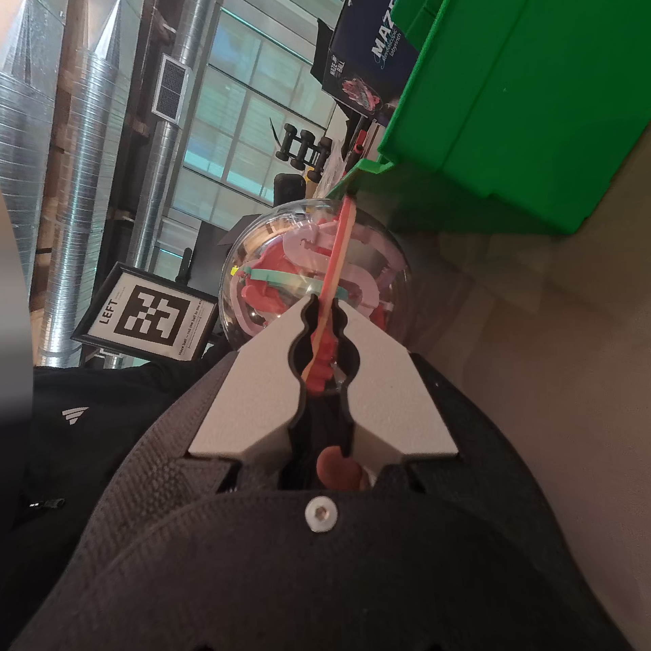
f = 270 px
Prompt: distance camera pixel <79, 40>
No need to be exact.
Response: 2.4 m.

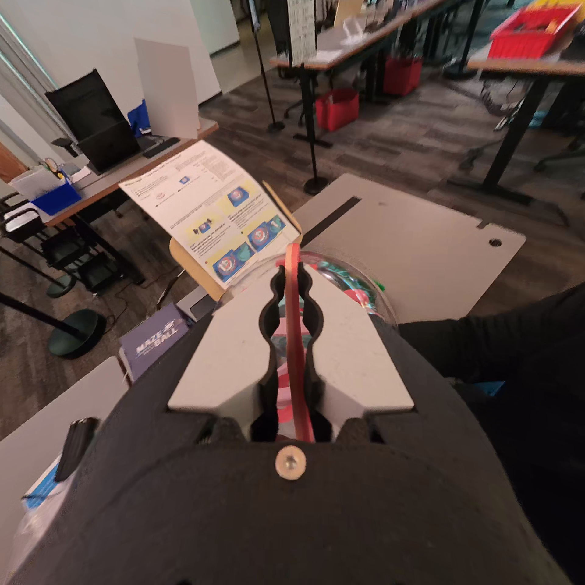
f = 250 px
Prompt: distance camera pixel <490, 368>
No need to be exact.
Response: 0.4 m.

